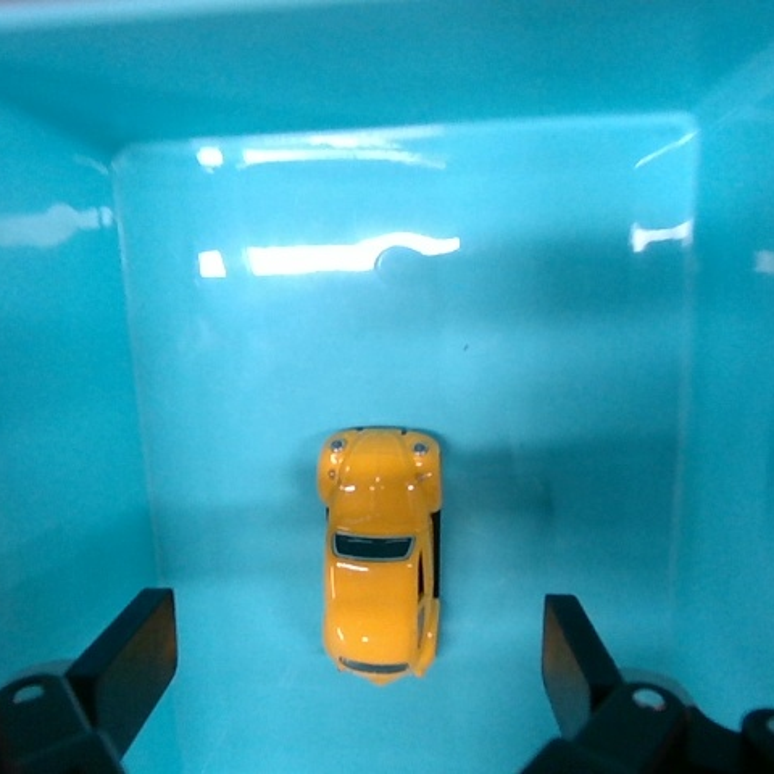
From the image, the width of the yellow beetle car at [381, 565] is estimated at 4.2 cm.
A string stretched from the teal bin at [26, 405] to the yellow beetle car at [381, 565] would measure 12.6 cm.
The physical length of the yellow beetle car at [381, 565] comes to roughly 9.6 cm.
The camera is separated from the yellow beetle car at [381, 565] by 22.0 cm.
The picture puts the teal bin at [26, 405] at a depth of 19.3 cm.
